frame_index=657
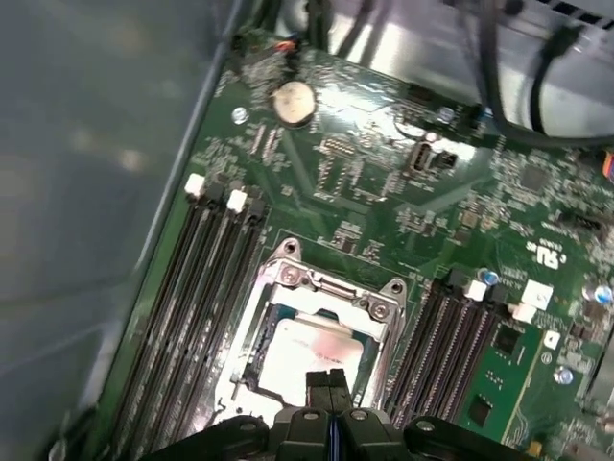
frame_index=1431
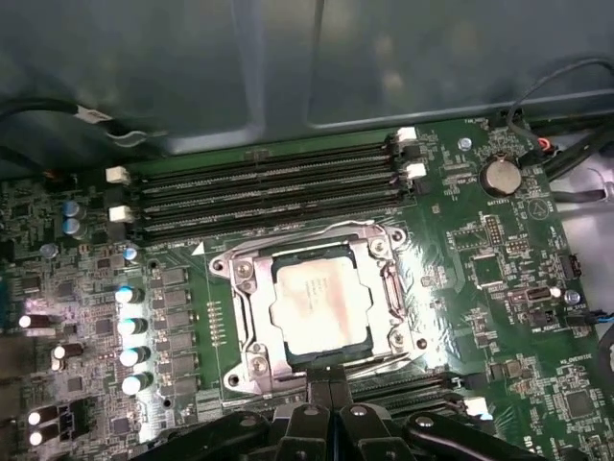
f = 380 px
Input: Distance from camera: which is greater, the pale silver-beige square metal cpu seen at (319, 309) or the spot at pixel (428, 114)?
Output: spot at pixel (428, 114)
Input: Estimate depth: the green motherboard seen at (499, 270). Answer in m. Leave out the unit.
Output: 0.203
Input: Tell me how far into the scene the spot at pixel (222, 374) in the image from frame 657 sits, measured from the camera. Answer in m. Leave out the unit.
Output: 0.188
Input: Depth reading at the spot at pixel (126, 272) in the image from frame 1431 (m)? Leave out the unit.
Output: 0.189
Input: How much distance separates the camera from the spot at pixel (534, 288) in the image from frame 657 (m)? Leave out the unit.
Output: 0.186
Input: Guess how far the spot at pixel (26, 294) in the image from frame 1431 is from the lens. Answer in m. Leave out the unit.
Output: 0.183
